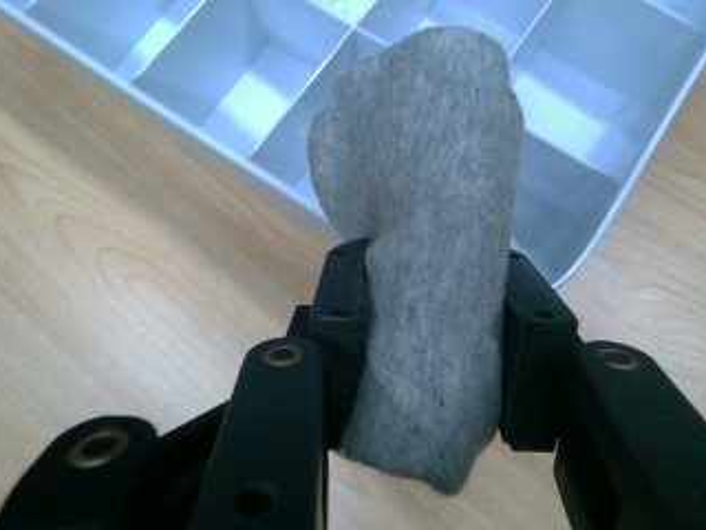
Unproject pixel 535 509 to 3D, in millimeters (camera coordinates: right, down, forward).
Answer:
(81, 109, 208)

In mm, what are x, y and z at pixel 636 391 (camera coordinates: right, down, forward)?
(37, 16, 60)

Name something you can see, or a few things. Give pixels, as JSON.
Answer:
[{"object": "rolled grey sock", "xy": [424, 221]}]

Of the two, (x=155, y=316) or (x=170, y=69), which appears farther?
(x=155, y=316)

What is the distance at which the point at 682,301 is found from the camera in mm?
221

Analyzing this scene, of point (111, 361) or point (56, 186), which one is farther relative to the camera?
point (56, 186)

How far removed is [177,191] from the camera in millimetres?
252

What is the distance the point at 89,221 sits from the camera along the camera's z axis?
0.253 metres

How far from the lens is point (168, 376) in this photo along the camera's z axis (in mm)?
233

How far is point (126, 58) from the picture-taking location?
0.266m

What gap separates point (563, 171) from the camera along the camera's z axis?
0.189 m

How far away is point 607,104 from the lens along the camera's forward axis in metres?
0.241

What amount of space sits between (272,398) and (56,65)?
290mm

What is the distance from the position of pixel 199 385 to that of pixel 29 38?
0.218m

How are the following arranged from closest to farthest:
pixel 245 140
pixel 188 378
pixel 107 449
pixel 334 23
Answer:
pixel 107 449 → pixel 334 23 → pixel 188 378 → pixel 245 140

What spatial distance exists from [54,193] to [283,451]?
0.258m

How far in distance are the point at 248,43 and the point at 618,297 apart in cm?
22.4

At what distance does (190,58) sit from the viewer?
220mm
